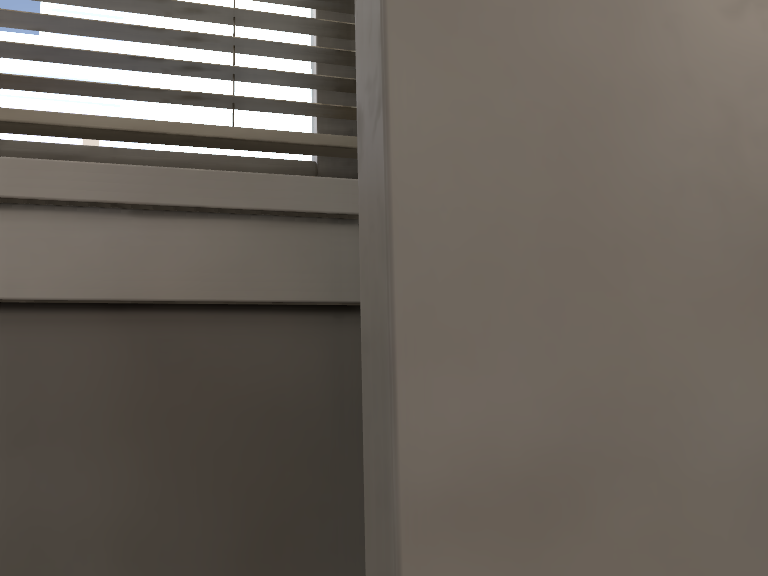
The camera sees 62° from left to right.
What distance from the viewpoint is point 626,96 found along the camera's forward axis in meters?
0.212

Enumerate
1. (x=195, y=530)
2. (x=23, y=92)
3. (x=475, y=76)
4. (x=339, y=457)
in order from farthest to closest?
1. (x=23, y=92)
2. (x=339, y=457)
3. (x=195, y=530)
4. (x=475, y=76)

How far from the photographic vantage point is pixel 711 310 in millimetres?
209

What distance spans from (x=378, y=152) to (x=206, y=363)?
0.272m

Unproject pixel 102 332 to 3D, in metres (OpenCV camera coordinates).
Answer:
(-0.178, 0.028, 0.408)

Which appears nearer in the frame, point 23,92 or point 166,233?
point 166,233

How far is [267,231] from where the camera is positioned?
43.3 cm

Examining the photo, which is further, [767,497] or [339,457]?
[339,457]

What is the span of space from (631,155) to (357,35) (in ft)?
0.329

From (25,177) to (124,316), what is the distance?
0.332 feet

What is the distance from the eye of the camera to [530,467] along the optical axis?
0.603 ft

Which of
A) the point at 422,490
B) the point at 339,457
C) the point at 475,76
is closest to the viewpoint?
the point at 422,490

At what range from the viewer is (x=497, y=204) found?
193mm

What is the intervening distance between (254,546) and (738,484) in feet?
1.005

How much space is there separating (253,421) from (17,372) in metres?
0.145

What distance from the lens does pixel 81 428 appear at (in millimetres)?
397

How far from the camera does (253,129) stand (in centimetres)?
46.2

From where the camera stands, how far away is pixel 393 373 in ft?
0.581

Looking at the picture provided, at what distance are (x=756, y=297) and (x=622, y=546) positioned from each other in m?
0.094

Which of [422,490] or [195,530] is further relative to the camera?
[195,530]

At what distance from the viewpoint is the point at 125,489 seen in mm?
399

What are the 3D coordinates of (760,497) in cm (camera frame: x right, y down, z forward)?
(11.9, 6.6, 20.4)

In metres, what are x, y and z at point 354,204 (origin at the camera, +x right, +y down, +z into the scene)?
(-0.020, -0.057, 0.443)
